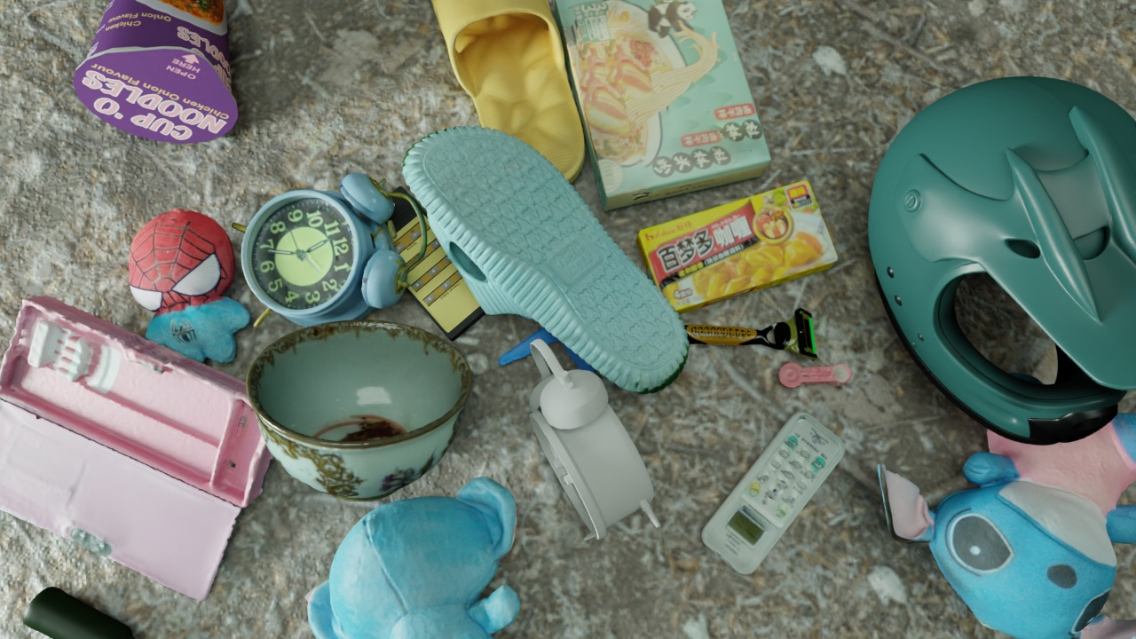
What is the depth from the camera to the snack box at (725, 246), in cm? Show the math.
Opposite edges: (650, 276), (825, 223)
Real size across the line of sight ≈ 15.4 cm
Apparent size = √((825 − 650)² + (276 − 223)²) = 183 px
Focal length ≈ 810 px
Distance from the camera = focal length × real size ÷ apparent size = 810 × 15.4 ÷ 183 = 68.2 cm
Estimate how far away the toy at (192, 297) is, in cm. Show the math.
Opposite edges: (191, 210), (192, 358)
Real size across the line of sight ≈ 12.2 cm
Apparent size = √((192 − 191)² + (358 − 210)²) = 148 px
Distance from the camera = focal length × real size ÷ apparent size = 810 × 12.2 ÷ 148 = 66.8 cm
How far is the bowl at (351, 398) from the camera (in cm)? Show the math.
Opposite edges: (246, 385), (473, 385)
Real size across the line of sight ≈ 17.2 cm
Apparent size = 473 − 246 = 227 px
Distance from the camera = focal length × real size ÷ apparent size = 810 × 17.2 ÷ 227 = 61.4 cm
